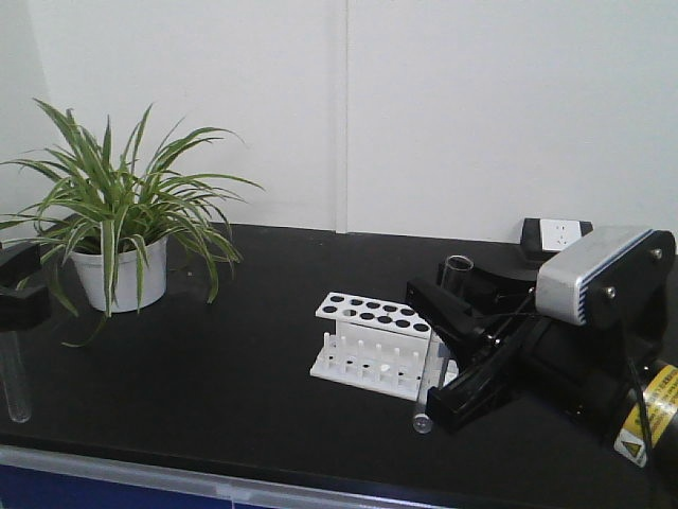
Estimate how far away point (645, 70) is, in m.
1.06
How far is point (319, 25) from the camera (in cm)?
114.9
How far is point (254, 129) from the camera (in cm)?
126.9
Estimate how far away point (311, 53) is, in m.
1.17
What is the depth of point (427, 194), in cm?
125.2
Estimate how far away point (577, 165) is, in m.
1.18
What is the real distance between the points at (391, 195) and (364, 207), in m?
0.07
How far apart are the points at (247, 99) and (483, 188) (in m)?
0.60
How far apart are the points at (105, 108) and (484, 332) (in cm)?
130.0
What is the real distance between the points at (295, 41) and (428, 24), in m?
0.30
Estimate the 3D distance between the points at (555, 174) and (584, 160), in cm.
6.5
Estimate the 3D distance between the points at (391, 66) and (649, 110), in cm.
55.0
